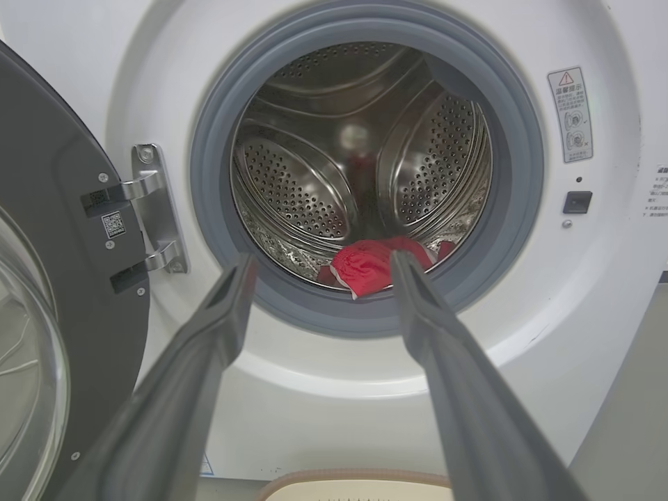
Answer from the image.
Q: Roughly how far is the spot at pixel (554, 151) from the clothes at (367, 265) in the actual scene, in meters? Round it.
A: roughly 0.26 meters
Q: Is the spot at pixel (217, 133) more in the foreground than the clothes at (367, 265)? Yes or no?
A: yes
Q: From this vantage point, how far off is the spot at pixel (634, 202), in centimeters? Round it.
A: Roughly 31 centimeters from the viewpoint.
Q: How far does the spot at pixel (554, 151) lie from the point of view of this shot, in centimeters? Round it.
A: I'd say 31 centimeters.
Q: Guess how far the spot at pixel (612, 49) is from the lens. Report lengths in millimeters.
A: 258 millimeters from the camera.
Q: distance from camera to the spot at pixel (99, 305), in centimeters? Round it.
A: I'd estimate 29 centimeters.
